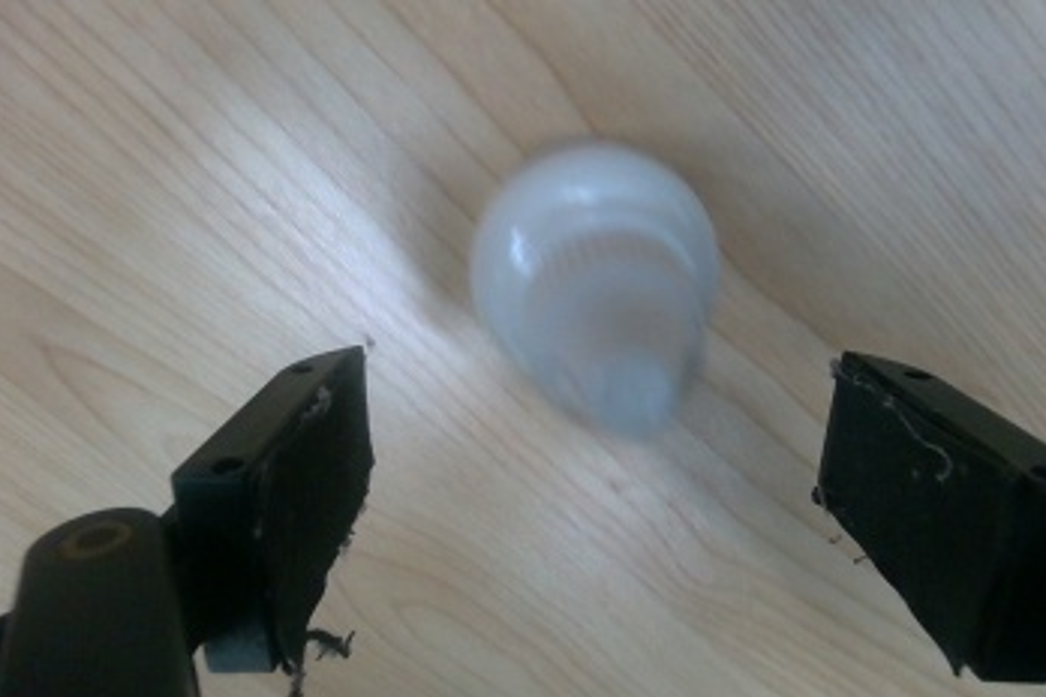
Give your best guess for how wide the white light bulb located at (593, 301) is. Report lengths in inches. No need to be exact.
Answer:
~2 in.
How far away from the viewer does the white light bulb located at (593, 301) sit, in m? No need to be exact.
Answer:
~0.13 m.
